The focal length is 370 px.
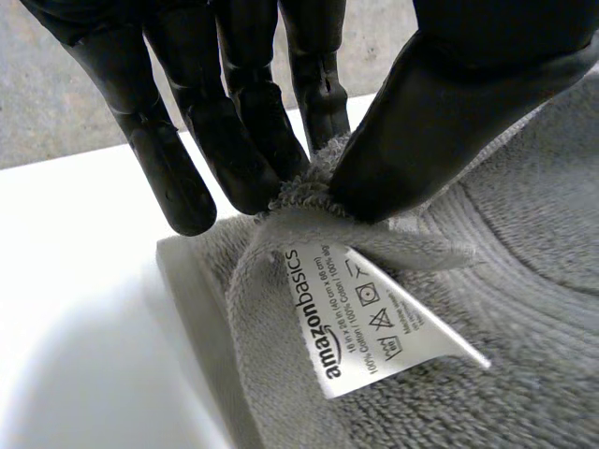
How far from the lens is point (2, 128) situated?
1.415 ft

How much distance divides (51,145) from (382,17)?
578 millimetres

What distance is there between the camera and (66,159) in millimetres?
453

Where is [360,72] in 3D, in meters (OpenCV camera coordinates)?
(0.112, -0.288, 0.679)

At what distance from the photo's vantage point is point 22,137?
444mm

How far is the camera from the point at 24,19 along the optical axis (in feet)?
1.344

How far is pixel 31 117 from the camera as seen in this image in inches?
17.40

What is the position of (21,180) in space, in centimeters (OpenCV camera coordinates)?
(-30.3, -5.2, 39.5)

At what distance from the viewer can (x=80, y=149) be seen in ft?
1.576

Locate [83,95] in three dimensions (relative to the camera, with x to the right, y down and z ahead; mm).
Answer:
(-275, -168, 463)

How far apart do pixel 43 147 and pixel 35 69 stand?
0.298 feet

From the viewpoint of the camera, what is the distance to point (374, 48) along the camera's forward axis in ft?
2.220

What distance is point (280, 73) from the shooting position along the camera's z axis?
0.595 meters

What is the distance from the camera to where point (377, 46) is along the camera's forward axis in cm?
67.8
